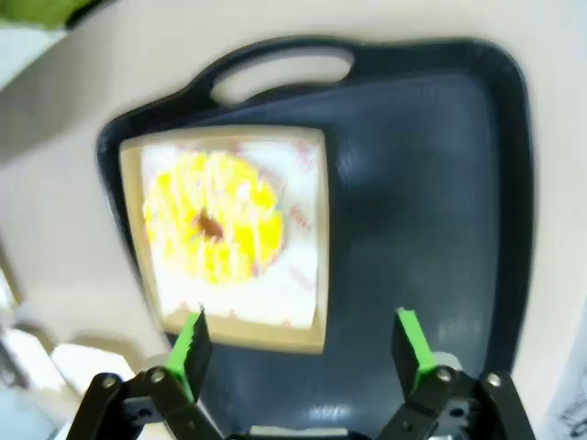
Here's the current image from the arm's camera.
**Question:** I'd like to know the distance between point [434, 321] and point [21, 128]. Measure in inches. A rough figure will do. Digits only.
**Answer:** 17

**Question:** I'd like to know the distance between point [360, 264] and point [155, 225]. Measure in inches. A rough figure will do. Digits only.
**Answer:** 6

**Question:** I'd like to know the distance between point [552, 236] and point [545, 205]. Measure in inches. A rough figure will do. Digits only.
**Answer:** 1

**Question:** Say whether point [552, 236] sits closer to the lens than point [21, 128] does.
**Answer:** yes

**Question:** What's the camera's distance to point [508, 218], in inches? A rough figure will do. Digits only.
**Answer:** 7

**Question:** i need the depth for point [155, 225]
Measure in inches. A rough figure will do. Digits only.
**Answer:** 8

